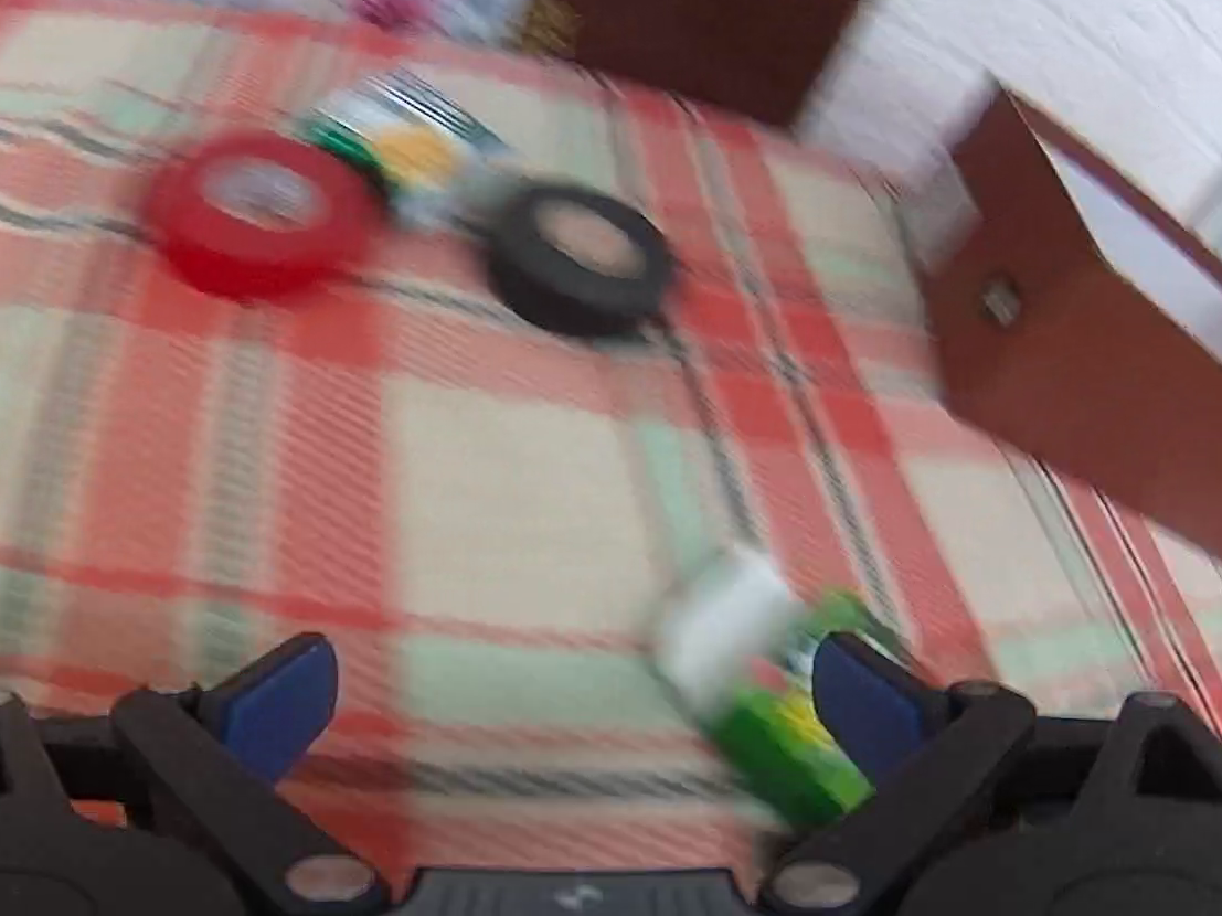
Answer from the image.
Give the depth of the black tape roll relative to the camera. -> 0.290 meters
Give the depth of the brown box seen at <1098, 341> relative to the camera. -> 0.299 meters
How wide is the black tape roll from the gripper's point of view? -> 0.069 meters
